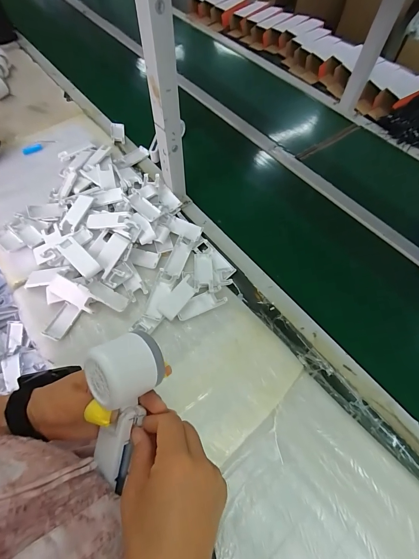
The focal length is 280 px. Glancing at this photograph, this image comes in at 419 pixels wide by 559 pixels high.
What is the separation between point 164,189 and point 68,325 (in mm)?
383

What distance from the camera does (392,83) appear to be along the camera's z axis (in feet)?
3.053

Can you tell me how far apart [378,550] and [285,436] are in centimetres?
18.5

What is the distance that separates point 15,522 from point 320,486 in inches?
16.49

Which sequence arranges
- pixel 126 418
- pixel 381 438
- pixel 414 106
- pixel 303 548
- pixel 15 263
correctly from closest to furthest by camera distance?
pixel 126 418 → pixel 303 548 → pixel 381 438 → pixel 15 263 → pixel 414 106

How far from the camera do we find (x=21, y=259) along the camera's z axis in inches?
23.49

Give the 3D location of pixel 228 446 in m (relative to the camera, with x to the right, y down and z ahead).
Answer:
(0.031, 0.268, 0.444)

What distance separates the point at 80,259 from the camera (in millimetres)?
551

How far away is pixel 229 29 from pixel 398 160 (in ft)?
3.170

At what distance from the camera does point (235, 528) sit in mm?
401

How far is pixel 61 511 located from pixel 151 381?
109mm

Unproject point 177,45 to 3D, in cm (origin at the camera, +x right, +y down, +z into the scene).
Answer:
(-16.1, -116.1, 136.9)

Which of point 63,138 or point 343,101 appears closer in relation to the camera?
point 63,138

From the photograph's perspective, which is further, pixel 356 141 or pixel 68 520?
pixel 356 141

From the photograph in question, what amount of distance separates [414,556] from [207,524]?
0.405 meters

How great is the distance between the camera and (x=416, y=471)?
0.437 m

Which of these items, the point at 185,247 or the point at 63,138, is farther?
the point at 63,138

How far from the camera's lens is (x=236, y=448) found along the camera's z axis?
0.445 m

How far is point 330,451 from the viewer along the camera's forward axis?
446mm

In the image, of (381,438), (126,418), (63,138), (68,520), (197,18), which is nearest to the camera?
(68,520)

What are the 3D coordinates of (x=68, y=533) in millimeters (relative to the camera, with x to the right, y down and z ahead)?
(-101, 182, 198)

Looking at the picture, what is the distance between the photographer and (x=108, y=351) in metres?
0.245

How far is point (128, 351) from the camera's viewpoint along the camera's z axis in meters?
0.251
